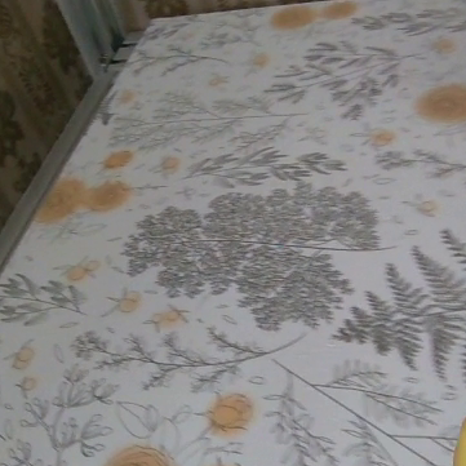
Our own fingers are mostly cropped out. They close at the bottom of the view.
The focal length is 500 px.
### How far ahead of your fingertips is the metal wall rail seen at 20,227, counting only the way the gripper faces? No need to be exact.
11 inches.

### what sideways move puts the gripper in line with the metal wall rail seen at 20,227? No need to be exact.
Left 5 inches.

